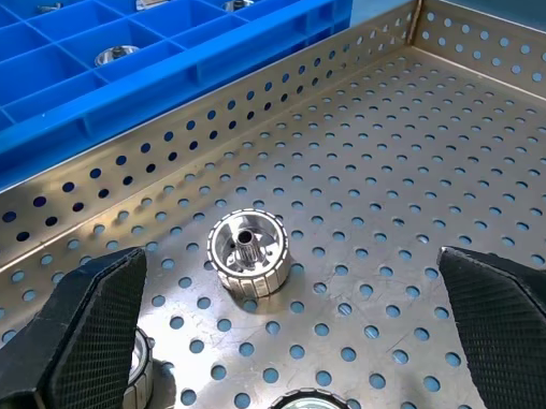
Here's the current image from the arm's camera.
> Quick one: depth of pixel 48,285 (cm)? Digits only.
20.3
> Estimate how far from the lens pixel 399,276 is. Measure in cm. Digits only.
21.1
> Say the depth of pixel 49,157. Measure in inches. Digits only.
8.3
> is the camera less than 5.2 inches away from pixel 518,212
nope
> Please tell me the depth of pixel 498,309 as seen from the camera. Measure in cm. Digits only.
8.2
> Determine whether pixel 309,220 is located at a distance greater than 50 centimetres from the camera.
nope
